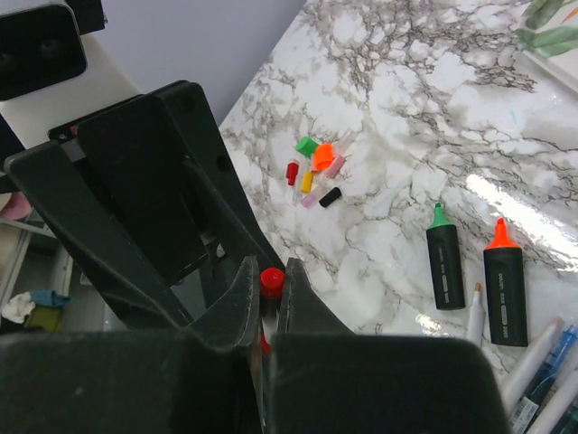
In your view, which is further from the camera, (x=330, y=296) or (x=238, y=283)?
(x=330, y=296)

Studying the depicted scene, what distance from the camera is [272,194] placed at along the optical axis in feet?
1.854

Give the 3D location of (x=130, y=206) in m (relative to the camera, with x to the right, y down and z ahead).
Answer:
(-0.081, -0.006, 0.177)

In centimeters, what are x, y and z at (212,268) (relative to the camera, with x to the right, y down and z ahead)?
(-13.7, 8.5, 61.5)

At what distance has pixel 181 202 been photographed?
0.637ft

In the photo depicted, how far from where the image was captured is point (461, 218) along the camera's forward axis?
1.067ft

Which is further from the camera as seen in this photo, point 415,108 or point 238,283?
point 415,108

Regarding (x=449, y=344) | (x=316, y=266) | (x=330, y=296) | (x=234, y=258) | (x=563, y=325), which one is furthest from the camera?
(x=316, y=266)

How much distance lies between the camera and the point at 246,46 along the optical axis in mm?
760

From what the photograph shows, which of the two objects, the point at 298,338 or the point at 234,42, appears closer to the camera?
the point at 298,338

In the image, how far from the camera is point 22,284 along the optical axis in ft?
7.879

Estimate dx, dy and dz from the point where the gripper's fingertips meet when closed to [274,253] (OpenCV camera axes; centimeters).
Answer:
(-0.2, -0.3, 2.0)

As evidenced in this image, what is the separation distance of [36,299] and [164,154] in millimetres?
2614

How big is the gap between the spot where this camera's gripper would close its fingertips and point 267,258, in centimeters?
1.8

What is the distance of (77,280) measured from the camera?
8.309 feet

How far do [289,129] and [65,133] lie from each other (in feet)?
1.502

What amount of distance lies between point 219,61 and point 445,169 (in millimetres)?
590

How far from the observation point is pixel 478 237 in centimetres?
30.9

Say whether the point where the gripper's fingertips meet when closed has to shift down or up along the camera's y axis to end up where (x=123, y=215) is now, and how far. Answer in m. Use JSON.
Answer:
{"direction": "up", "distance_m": 0.021}

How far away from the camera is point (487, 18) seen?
14.95 inches

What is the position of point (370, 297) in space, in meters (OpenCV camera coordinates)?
(0.082, 0.081, 0.367)

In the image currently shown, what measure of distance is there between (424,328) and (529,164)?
0.550 ft

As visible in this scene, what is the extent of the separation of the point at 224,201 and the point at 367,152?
1.017 ft

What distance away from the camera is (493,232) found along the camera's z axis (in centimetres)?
30.0

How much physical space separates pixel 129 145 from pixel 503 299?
0.898 ft

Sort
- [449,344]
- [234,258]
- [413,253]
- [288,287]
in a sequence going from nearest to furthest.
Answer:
[449,344] → [288,287] → [234,258] → [413,253]

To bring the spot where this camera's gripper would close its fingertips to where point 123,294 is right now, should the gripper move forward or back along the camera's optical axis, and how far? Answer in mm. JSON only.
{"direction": "forward", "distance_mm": 21}
